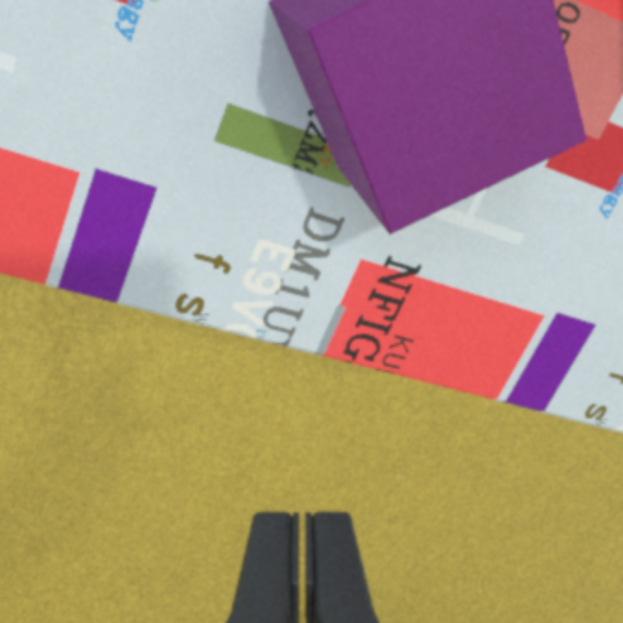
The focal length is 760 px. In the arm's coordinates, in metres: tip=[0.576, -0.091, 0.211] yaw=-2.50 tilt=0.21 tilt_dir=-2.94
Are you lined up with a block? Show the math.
Block: at (435, 65)
Spot straight below the gripper: (223, 245)
Error right in the image ≈ 0.044 m
Error up in the image ≈ 0.063 m
Image right, in the arm's axes = (cos(yaw), sin(yaw)) = (cos(-2.50), sin(-2.50)) = (-0.801, -0.598)
Image up, in the arm's axes = (-sin(yaw), cos(yaw)) = (0.598, -0.801)
Move = error right × image right + error up × image up = 0.044 × (-0.801, -0.598) + 0.063 × (0.598, -0.801) = (0.002, -0.077) m
New position = tip + move = (0.576, -0.091) + (0.002, -0.077) = (0.578, -0.168) m
Distance to move = √(0.002² + (-0.077)²) = 0.077 m
Lined up (within 0.02 m)? 0.077 ≥ 0.02, so no
